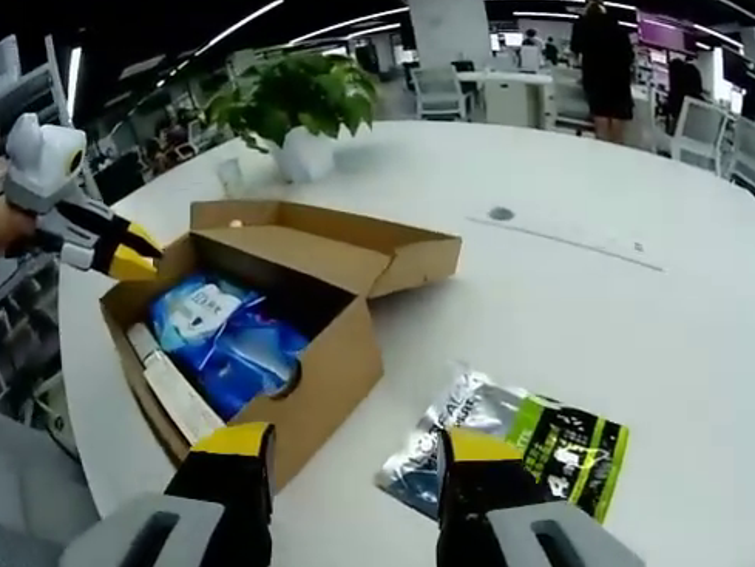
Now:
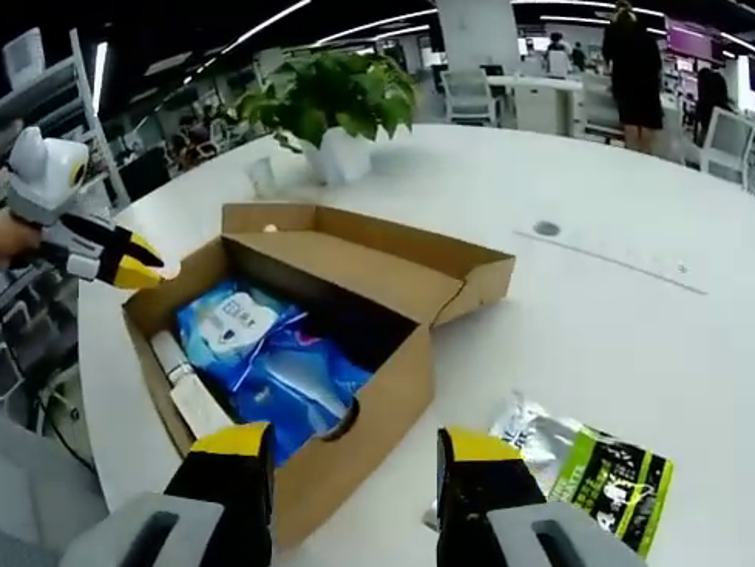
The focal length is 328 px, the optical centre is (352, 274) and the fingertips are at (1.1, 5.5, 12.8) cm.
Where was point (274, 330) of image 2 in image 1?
[236, 313]
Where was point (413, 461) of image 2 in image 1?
[365, 428]
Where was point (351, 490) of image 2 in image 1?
[308, 456]
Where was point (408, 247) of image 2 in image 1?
[361, 236]
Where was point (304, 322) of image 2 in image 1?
[263, 304]
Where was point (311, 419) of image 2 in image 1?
[265, 385]
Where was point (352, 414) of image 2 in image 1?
[297, 375]
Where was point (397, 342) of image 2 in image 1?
[336, 312]
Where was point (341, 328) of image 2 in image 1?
[295, 307]
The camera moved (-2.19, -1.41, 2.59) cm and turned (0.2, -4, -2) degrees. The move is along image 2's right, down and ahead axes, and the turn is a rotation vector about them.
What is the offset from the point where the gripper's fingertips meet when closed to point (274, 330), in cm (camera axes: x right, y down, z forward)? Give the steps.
Same point in image 1: (236, 313)
Lens distortion: small
Corrected for the turn = (236, 313) rotated by (-0.2, 4, 2) degrees = (260, 310)
Parallax in y = 310 − 330 = -20 px
Pixels from centre = 310 − 274 = 36 px
Depth = (focal length × move down − pixels from centre × move ahead) ÷ parallax = (328 × (-1.41) − 36 × 2.59) ÷ (-20) = (-462.48 − 93.24) ÷ (-20) = -555.72 ÷ (-20) = 27.8 cm
Right of the camera ≈ -6.9 cm
Down from the camera ≈ 4.9 cm
Offset = (right, down, depth) − fingertips = (-6.9, 4.9, 27.8) − (1.1, 5.5, 12.8) = (-8.0, -0.6, 15.0) cm
Between the fingers? no
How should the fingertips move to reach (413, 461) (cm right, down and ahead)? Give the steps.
Same point in image 1: (365, 428)
Lens distortion: too large to triangulate
Depth ≈ 20.3 cm
Right of the camera ≈ 4.3 cm
Down from the camera ≈ 13.2 cm
Offset = (right, down, depth) − fingertips = (4.3, 13.2, 20.3) − (1.1, 5.5, 12.8) = (3.2, 7.7, 7.5) cm
Between the fingers? no
